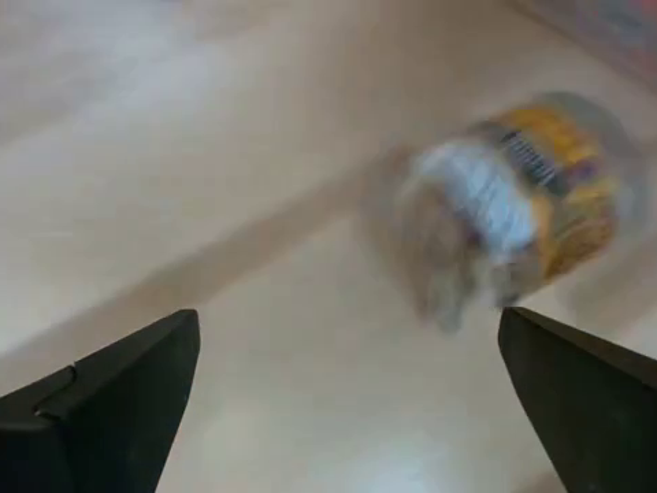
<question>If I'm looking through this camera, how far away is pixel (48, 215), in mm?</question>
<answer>109 mm, roughly.</answer>
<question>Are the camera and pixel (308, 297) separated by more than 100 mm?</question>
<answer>Yes</answer>
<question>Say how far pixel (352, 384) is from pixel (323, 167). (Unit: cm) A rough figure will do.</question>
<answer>Around 7 cm, point to point.</answer>
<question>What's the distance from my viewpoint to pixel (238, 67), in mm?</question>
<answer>It's about 115 mm away.</answer>
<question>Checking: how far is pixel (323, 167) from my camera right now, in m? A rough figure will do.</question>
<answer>Pixel (323, 167) sits about 0.12 m away.</answer>
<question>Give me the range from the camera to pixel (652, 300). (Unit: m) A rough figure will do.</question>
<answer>Roughly 0.16 m.</answer>
